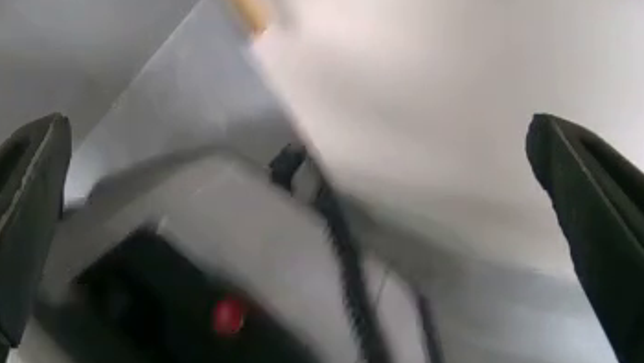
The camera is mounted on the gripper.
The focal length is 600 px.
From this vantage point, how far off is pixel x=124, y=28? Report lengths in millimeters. 880 millimeters
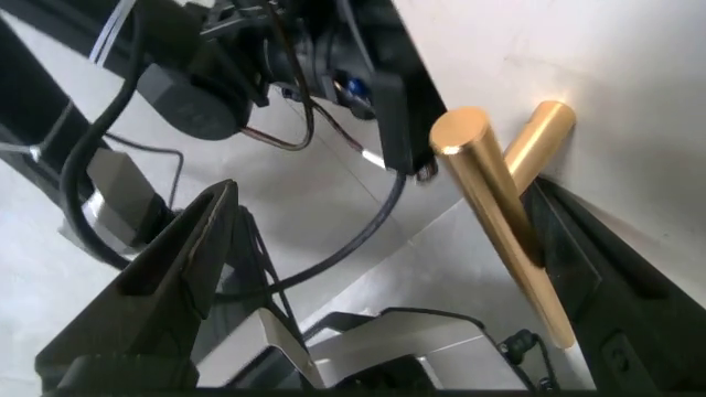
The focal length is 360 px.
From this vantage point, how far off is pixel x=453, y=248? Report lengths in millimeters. 885 millimeters
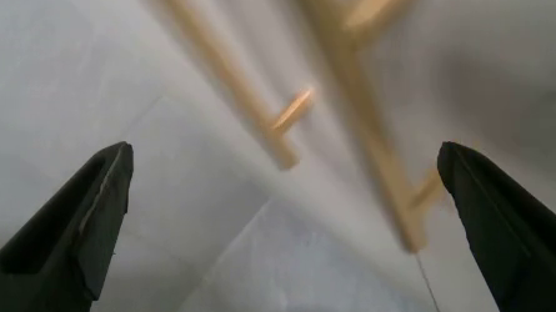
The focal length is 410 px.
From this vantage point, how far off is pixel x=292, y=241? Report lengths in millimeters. 793 millimeters
